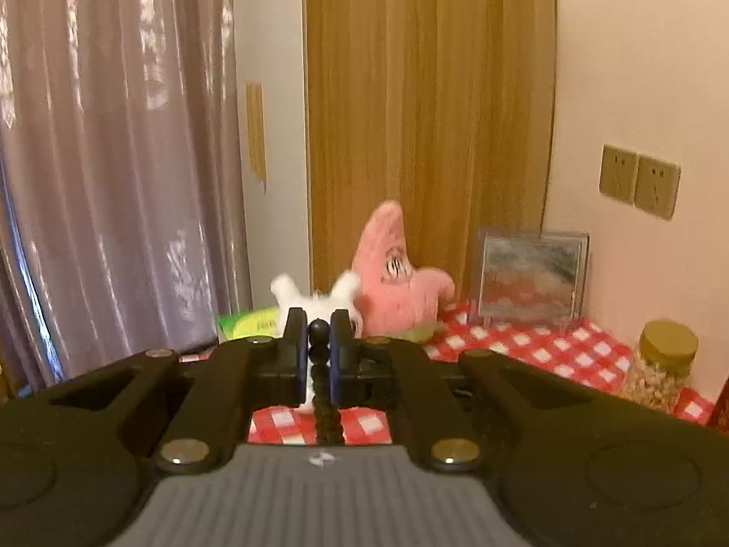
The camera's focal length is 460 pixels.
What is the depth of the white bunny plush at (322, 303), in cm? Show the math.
Physical size ≈ 10.2 cm
Edge pixels: (278, 305), (353, 303)
Size in pixels = √((353 - 278)² + (305 - 303)²) = 75 px
Distance = focal length · physical size / size in pixels = 460 · 10.2 / 75 = 62.6 cm
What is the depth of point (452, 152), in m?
0.762
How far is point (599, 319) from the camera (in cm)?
74.4
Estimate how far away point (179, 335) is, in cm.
161.8
